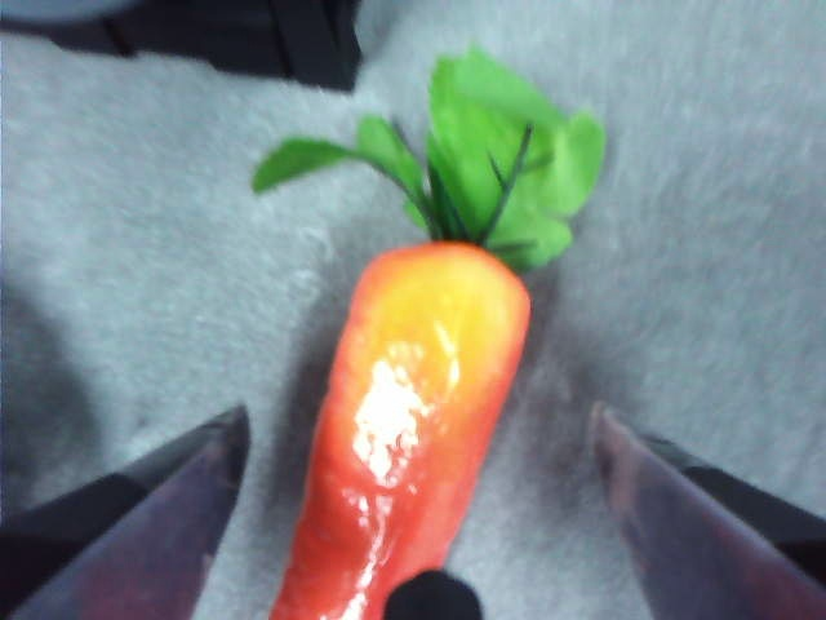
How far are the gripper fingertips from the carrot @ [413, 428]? Around 1.8cm.
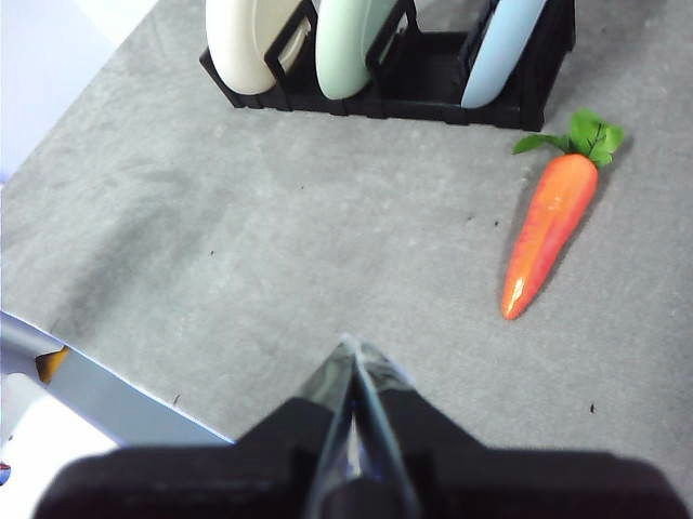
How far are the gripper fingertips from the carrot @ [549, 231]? Around 28.3cm.
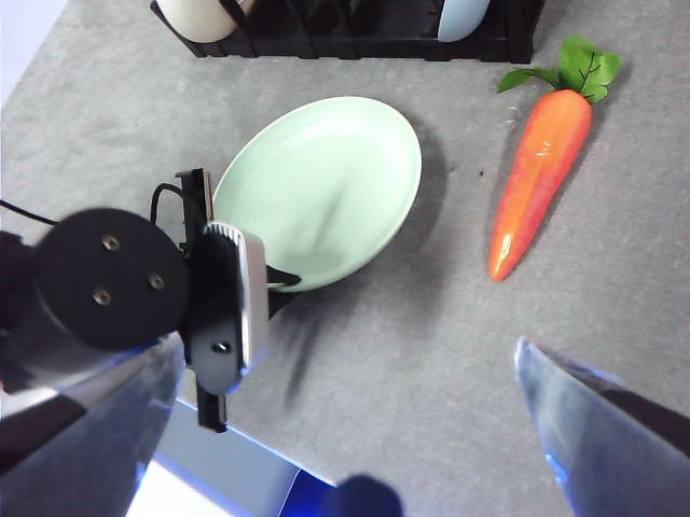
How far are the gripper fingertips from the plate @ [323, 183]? Around 32.1cm.
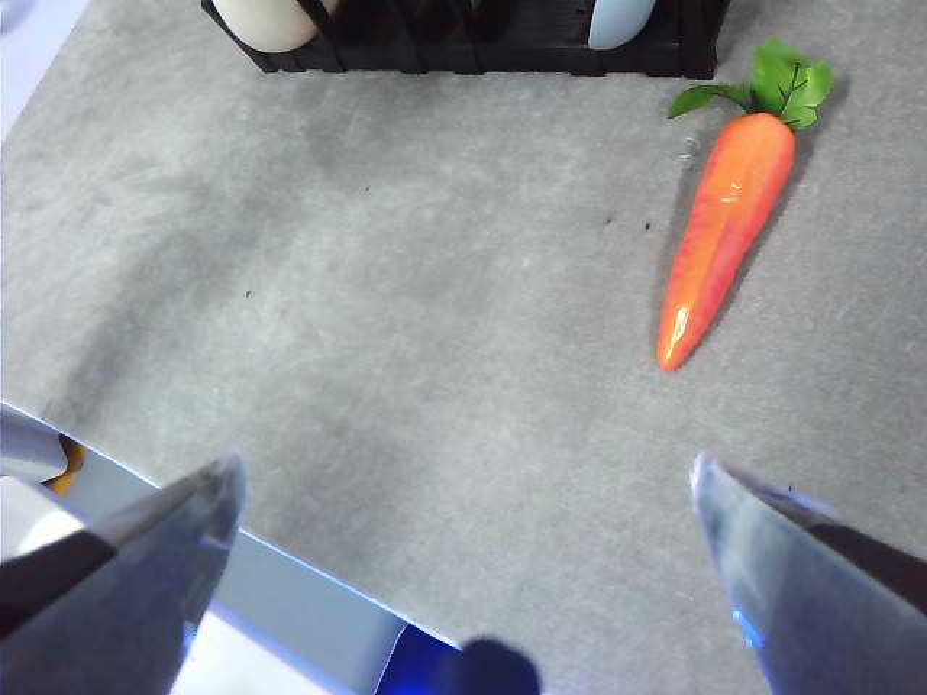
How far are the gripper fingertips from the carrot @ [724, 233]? Around 25.1cm.
